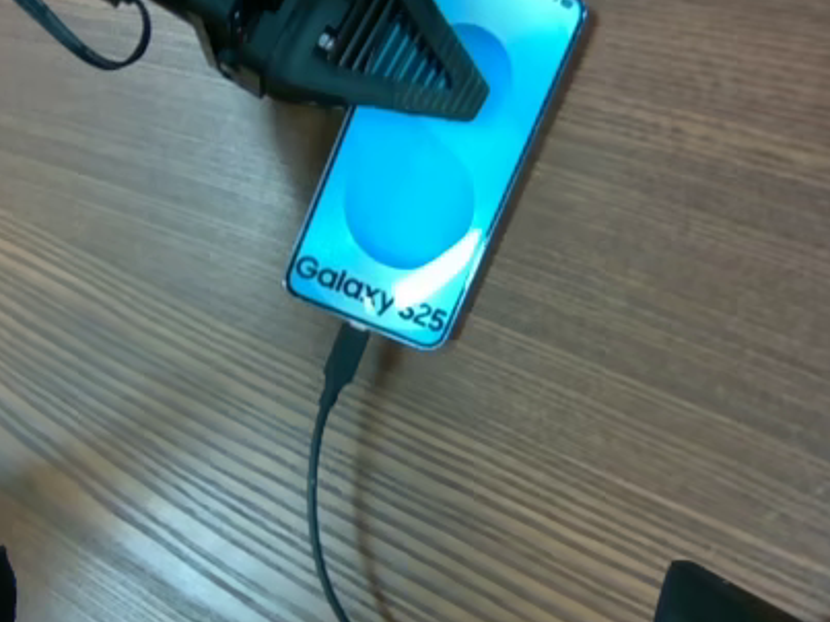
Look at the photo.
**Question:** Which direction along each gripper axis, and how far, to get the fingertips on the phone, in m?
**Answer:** 0.033 metres right; 0.021 metres up; 0.204 metres forward

